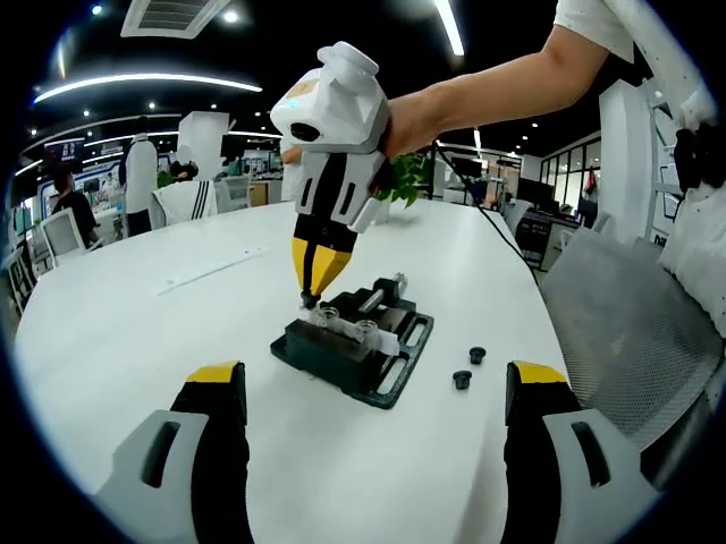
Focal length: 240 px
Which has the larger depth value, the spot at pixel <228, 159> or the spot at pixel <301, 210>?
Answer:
The spot at pixel <228, 159>.
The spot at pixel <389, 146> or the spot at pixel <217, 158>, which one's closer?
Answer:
The spot at pixel <389, 146>.
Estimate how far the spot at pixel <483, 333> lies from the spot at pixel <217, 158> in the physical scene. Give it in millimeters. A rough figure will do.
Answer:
~5018 mm.
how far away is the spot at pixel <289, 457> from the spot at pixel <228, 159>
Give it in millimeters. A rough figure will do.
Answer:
~3521 mm.
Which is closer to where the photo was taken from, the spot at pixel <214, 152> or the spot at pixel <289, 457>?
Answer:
The spot at pixel <289, 457>.
